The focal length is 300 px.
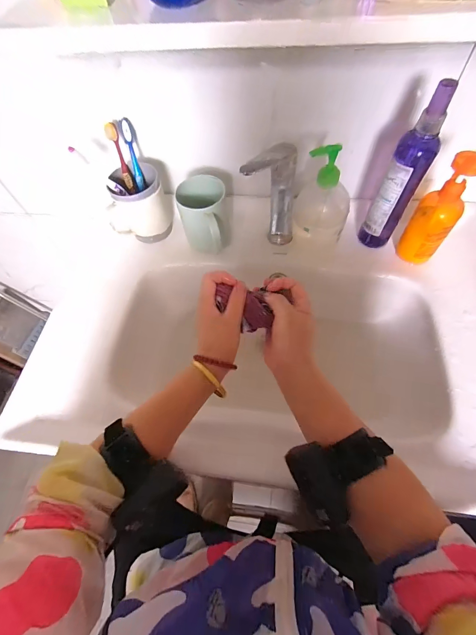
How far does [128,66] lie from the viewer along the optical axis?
42.1 centimetres

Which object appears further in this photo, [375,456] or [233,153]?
[233,153]

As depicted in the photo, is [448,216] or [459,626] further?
[448,216]

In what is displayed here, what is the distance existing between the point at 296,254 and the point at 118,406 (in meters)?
0.378

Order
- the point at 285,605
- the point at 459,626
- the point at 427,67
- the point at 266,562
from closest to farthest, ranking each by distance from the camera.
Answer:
the point at 459,626 → the point at 285,605 → the point at 266,562 → the point at 427,67

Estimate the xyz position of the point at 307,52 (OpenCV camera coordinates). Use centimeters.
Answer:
(9.0, -34.0, 39.1)

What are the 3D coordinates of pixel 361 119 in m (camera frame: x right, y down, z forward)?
(0.183, -0.294, 0.453)

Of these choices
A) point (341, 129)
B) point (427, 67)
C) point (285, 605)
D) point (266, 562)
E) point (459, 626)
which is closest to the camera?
point (459, 626)

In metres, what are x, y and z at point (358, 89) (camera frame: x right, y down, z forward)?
(0.168, -0.317, 0.424)

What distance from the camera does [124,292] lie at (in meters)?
0.506

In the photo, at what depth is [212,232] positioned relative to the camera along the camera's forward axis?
463 millimetres

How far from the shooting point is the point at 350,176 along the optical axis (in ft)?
1.693

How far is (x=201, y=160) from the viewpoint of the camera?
1.801 feet

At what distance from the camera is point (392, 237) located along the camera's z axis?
521 mm

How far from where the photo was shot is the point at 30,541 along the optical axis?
240 mm

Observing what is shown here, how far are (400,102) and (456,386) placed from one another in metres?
0.397

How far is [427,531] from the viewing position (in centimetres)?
26.1

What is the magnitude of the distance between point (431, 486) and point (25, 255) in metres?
1.167

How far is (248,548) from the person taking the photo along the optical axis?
0.317 metres

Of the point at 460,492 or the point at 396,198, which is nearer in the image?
the point at 460,492

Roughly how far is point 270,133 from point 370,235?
9.01 inches

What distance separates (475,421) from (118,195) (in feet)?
1.957
